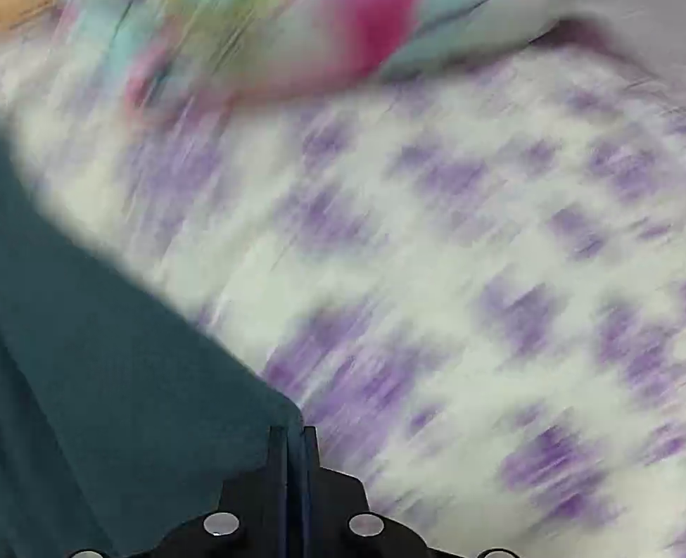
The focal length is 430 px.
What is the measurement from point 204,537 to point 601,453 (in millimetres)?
172

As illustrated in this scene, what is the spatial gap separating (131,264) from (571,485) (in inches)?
8.87

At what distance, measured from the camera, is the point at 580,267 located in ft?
0.758

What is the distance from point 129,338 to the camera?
16.2 cm

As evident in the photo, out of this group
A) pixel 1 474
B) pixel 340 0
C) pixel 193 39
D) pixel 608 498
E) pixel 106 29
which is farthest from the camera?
pixel 106 29

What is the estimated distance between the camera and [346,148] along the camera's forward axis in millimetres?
273

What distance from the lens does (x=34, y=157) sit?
0.235m

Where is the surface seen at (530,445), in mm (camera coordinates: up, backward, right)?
(-66, -159, 80)

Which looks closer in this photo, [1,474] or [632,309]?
[1,474]

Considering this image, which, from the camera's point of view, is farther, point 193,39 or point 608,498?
point 193,39

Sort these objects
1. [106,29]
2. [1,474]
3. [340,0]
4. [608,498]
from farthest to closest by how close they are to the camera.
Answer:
1. [106,29]
2. [340,0]
3. [608,498]
4. [1,474]

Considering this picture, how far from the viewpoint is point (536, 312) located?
20.5 centimetres

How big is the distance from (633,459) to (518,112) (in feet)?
0.944

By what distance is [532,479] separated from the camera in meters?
0.150

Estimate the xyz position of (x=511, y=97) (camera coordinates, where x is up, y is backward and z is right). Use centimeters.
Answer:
(16.5, -34.7, 15.4)

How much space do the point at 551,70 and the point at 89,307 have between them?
443 millimetres

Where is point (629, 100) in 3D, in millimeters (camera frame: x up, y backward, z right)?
(182, -333, 285)

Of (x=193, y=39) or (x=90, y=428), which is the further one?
(x=193, y=39)

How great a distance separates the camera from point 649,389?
0.182m

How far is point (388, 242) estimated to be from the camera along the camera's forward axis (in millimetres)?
221

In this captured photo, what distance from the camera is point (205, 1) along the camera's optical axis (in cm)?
20.5

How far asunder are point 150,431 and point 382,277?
12.4cm

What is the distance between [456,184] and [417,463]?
176mm
